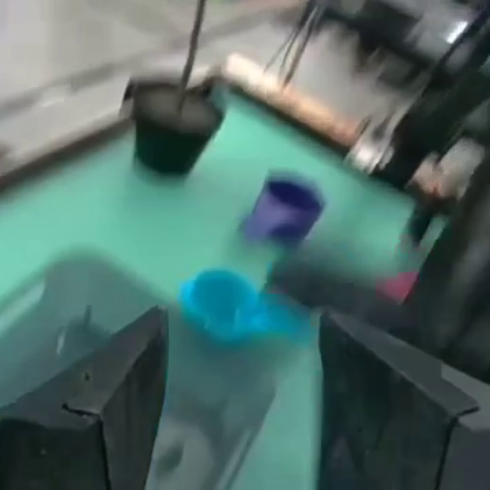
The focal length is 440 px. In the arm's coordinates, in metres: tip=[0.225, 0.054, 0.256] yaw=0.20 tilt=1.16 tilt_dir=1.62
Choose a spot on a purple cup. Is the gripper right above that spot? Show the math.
Purple cup: pixel (287, 210)
Spot straight below the gripper: below the image
Gap right in the image ≈ 0.160 m
Gap up in the image ≈ 0.339 m
Image right, in the arm's axes = (cos(yaw), sin(yaw)) = (cos(0.20), sin(0.20)) = (0.980, 0.199)
Image up, in the arm's axes = (-sin(yaw), cos(yaw)) = (-0.199, 0.980)
Move = gap right × image right + gap up × image up = 0.160 × (0.980, 0.199) + 0.339 × (-0.199, 0.980) = (0.089, 0.364) m
New position = tip + move = (0.225, 0.054) + (0.089, 0.364) = (0.314, 0.418) m
Length of the move = √(0.089² + 0.364²) = 0.375 m
Lined up (within 0.02 m)? 0.375 ≥ 0.02, so no
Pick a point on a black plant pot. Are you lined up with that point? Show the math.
Black plant pot: pixel (176, 134)
Spot straight below the gripper: below the image
Gap right in the image ≈ 0.014 m
Gap up in the image ≈ 0.403 m
Image right, in the arm's axes = (cos(yaw), sin(yaw)) = (cos(0.20), sin(0.20)) = (0.980, 0.199)
Image up, in the arm's axes = (-sin(yaw), cos(yaw)) = (-0.199, 0.980)
Move = gap right × image right + gap up × image up = 0.014 × (0.980, 0.199) + 0.403 × (-0.199, 0.980) = (-0.066, 0.398) m
New position = tip + move = (0.225, 0.054) + (-0.066, 0.398) = (0.159, 0.452) m
Length of the move = √((-0.066)² + 0.398²) = 0.403 m
Lined up (within 0.02 m)? 0.403 ≥ 0.02, so no
